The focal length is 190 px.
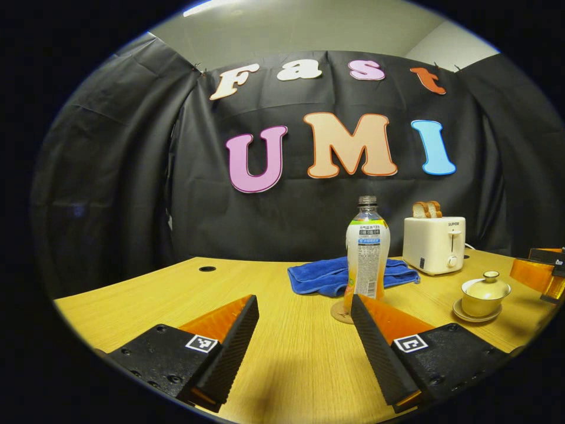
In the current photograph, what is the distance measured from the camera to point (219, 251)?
2.390 ft

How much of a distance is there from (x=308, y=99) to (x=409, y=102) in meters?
0.48

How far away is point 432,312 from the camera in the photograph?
0.608 feet

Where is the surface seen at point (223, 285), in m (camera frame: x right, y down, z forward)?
(-0.148, 0.199, 0.411)

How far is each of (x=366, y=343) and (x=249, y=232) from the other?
66.7 centimetres

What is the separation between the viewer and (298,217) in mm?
679

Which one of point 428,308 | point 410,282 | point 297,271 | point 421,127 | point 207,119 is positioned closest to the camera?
point 428,308

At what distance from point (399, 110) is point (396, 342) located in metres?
0.92

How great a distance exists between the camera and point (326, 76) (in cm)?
68.2

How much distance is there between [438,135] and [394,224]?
0.53 m

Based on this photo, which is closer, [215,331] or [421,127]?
[215,331]

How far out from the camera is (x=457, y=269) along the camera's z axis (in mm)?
296

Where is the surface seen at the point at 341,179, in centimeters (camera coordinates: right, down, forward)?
(20.7, -13.4, 63.9)

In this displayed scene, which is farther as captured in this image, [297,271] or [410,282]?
[297,271]

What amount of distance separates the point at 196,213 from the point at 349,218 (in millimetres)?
587

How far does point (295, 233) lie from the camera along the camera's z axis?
683mm

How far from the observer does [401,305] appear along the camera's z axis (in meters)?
0.24

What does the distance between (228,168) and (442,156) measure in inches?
36.70

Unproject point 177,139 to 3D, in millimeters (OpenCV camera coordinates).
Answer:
(-464, -352, 670)

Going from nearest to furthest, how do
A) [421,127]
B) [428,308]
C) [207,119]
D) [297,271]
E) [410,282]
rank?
1. [428,308]
2. [410,282]
3. [297,271]
4. [421,127]
5. [207,119]

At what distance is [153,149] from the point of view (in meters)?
0.59

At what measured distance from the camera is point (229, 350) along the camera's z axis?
0.07 metres

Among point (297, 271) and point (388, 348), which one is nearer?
point (388, 348)
